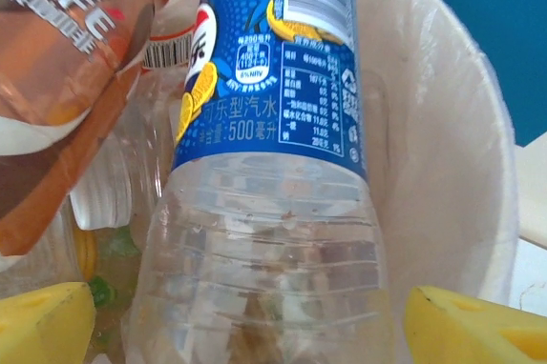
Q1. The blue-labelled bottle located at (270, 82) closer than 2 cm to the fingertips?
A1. No

